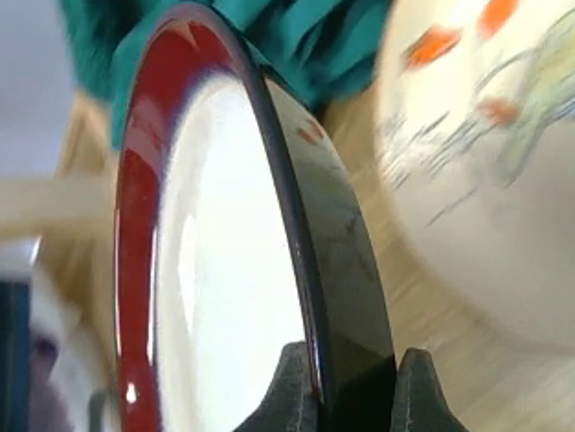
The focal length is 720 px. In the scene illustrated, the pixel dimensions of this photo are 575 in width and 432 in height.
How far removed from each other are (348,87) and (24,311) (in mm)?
306

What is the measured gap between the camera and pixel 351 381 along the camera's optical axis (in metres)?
0.11

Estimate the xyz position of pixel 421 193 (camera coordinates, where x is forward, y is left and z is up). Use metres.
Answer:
(0.348, -0.065, 0.011)

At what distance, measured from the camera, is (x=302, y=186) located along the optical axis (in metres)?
0.12

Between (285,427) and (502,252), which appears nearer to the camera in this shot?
(285,427)

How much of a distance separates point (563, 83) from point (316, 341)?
0.23 m

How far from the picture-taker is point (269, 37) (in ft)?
1.34

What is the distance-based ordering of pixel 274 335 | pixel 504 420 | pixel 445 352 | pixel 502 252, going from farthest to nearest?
1. pixel 445 352
2. pixel 504 420
3. pixel 502 252
4. pixel 274 335

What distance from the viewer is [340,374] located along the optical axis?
10.8 centimetres

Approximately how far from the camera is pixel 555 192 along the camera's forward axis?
0.992 ft

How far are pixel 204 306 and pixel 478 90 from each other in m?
0.17

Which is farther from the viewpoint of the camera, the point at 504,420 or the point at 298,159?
the point at 504,420

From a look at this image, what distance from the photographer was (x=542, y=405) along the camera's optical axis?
320 millimetres

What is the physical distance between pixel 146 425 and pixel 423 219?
6.17 inches

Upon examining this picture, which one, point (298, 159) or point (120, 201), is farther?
point (120, 201)

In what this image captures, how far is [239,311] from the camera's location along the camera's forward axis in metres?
0.22

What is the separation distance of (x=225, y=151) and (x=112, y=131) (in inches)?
10.49

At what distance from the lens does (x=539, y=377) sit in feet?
1.05

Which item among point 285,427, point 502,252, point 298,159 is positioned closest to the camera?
point 285,427

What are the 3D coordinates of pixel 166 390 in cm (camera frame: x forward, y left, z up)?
(26.9, 4.4, -6.4)

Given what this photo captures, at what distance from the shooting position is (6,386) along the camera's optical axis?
0.53m

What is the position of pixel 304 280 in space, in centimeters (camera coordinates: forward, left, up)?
(11.1, -0.3, -1.0)

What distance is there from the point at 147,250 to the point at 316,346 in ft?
0.56
